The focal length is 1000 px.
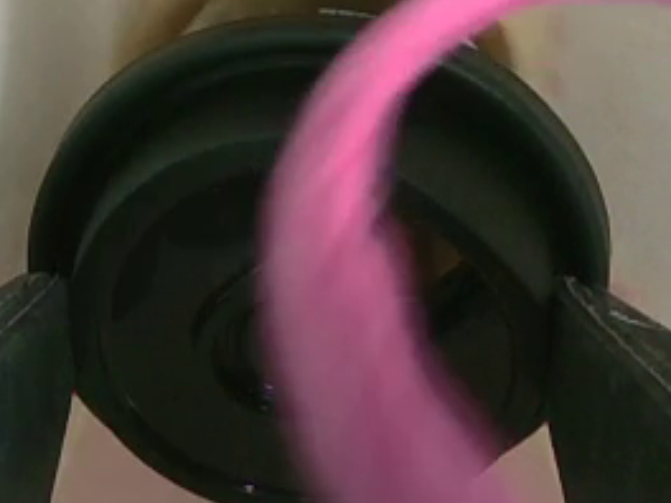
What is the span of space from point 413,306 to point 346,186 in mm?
24

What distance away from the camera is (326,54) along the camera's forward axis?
13.5 centimetres

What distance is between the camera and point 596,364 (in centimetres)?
12.7

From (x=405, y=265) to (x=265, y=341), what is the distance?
0.079ft

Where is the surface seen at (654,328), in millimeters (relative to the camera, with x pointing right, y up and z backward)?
(39, -9, -124)

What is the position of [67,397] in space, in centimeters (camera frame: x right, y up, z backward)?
(-4.0, -2.1, -15.0)

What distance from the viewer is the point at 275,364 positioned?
0.150 metres

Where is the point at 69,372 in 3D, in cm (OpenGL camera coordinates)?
(-3.9, -1.8, -15.0)

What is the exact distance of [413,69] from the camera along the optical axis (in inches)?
5.24

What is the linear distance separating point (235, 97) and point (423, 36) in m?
0.027

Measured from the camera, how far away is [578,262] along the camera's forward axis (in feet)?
0.474

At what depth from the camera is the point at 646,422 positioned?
0.355ft

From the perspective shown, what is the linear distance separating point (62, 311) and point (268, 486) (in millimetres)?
42

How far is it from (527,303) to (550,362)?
1.6cm

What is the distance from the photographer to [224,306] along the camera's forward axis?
0.143 meters

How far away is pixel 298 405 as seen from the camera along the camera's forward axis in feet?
0.493

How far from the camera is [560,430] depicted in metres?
0.145
